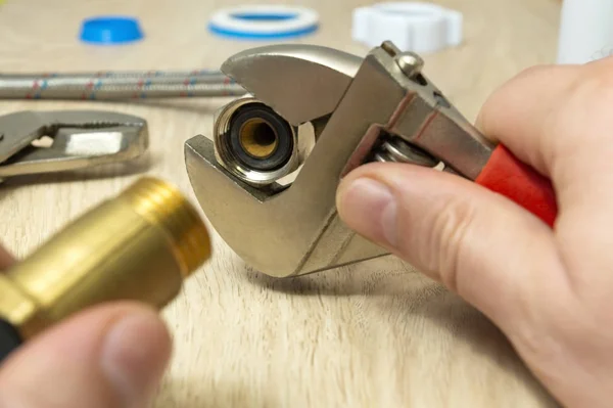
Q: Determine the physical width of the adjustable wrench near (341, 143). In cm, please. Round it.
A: about 6 cm
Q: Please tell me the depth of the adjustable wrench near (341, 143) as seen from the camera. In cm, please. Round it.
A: about 27 cm
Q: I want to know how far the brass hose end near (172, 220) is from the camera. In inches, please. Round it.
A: about 9 in
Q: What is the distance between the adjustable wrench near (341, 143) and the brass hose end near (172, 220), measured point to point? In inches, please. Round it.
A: about 3 in
